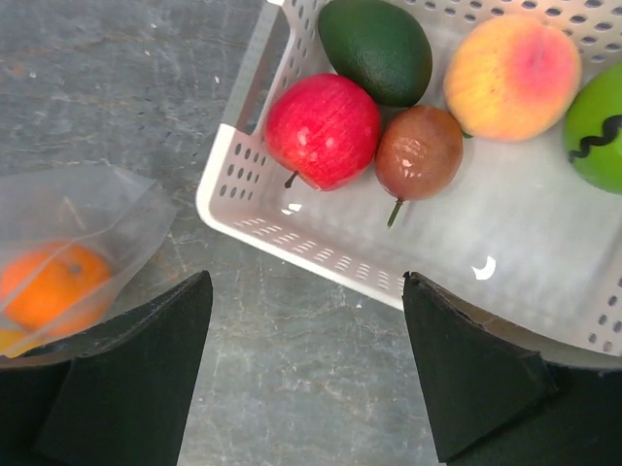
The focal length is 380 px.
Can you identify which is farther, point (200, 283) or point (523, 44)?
point (523, 44)

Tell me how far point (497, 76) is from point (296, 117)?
122 mm

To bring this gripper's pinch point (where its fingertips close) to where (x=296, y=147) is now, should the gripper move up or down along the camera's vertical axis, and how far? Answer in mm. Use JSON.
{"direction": "up", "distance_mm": 73}

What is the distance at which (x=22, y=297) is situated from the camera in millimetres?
275

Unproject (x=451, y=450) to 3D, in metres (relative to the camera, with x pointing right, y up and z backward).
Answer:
(0.037, -0.058, -0.100)

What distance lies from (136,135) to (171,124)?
3.6 cm

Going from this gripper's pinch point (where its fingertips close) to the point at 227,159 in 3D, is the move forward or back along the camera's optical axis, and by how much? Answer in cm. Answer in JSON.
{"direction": "forward", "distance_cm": 9.7}

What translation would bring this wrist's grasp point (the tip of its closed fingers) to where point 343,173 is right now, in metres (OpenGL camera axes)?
(0.024, 0.057, -0.103)

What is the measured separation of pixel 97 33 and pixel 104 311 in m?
0.254

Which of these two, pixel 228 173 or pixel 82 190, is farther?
pixel 82 190

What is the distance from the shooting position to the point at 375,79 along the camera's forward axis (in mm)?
251

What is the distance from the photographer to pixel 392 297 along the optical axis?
226 millimetres

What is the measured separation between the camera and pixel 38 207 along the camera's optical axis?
366 millimetres

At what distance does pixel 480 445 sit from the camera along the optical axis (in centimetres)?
8.3

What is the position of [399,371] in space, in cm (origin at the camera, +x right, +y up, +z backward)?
(7.3, -11.2, -30.9)

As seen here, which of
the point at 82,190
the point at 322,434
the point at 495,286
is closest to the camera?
the point at 495,286

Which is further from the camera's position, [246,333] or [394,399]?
[246,333]

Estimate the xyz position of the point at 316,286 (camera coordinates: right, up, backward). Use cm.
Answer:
(0.5, -4.4, -31.8)

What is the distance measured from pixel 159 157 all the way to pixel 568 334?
1.193 ft

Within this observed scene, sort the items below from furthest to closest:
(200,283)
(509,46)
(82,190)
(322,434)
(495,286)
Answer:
(82,190) → (322,434) → (495,286) → (509,46) → (200,283)

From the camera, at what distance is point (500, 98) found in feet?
0.738

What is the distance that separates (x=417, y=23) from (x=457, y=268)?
0.587 ft

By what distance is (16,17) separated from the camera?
14.23 inches

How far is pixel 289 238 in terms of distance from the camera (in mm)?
282

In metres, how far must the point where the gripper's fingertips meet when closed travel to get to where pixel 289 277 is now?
0.175

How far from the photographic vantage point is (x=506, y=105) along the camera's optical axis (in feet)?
0.741

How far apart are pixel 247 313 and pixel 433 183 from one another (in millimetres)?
189
